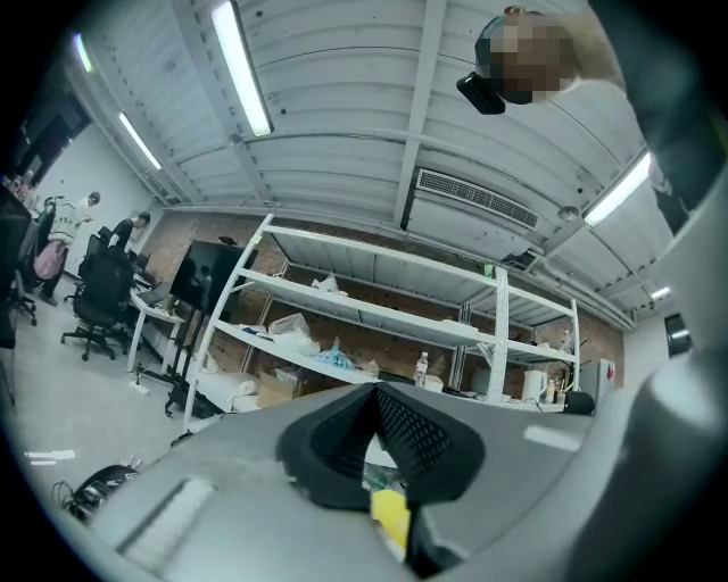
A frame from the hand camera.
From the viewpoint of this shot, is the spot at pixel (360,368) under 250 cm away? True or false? True.
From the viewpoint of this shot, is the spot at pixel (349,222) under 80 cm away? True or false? False.
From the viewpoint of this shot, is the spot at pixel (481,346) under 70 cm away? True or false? False.
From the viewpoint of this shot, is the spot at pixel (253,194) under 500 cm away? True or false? True.
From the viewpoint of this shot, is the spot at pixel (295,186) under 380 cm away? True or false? True.
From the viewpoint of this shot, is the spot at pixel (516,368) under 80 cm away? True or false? False.
